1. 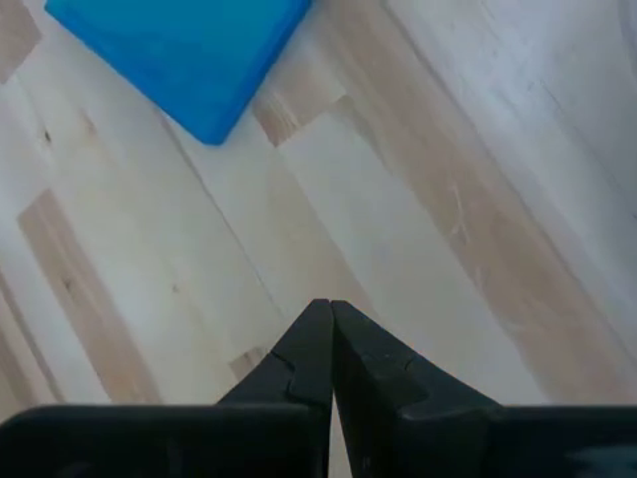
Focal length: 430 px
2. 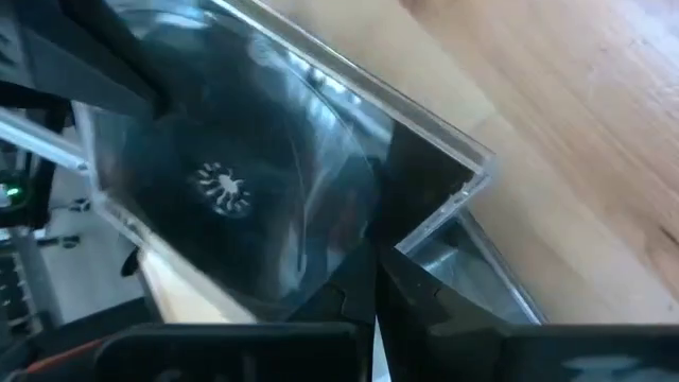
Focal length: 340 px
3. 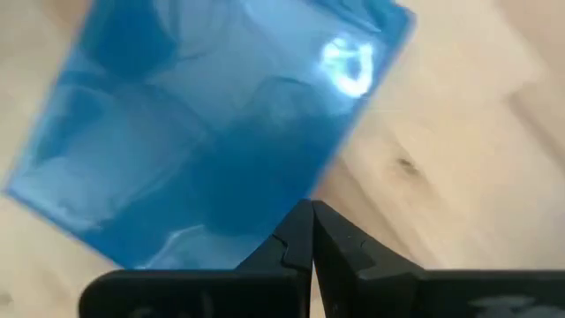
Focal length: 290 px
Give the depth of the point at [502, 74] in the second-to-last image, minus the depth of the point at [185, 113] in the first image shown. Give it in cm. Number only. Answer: -10.0
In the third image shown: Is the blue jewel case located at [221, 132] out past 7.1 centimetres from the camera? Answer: yep
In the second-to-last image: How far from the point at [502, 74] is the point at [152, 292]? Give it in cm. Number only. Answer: 34.0
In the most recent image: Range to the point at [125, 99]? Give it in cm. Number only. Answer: 15.1
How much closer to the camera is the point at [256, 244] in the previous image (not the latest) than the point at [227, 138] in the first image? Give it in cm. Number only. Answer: 7.3
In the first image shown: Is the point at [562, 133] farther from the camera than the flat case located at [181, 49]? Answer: nope
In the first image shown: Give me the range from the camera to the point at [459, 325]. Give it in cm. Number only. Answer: 19.7
